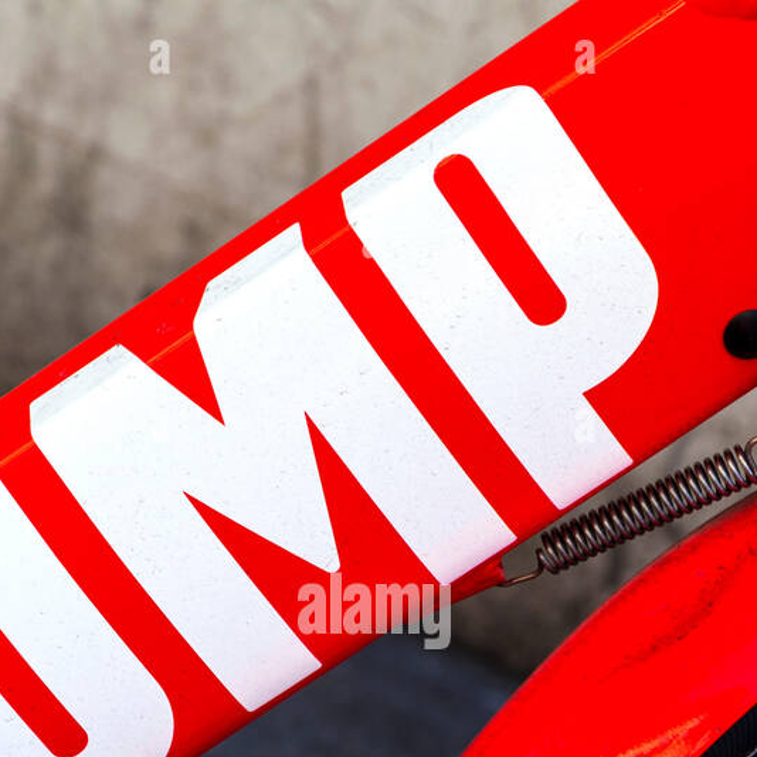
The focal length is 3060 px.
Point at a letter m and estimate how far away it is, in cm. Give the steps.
Pixel: (255, 460)
Edge pixels: (34, 434), (479, 492)
Size in the image = sqrt((479 - 34)^2 + (492 - 434)^2) = 449 px
True size ≈ 13.8 cm
Depth = focal length * true size / size in the image = 3060 * 13.8 / 449 = 94.0 cm
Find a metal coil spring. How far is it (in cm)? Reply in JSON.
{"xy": [652, 503], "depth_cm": 100.0}
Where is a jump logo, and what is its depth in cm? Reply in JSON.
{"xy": [163, 529], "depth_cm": 94.4}
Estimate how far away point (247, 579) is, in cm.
95.6
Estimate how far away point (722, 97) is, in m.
0.928
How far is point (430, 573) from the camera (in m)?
0.969
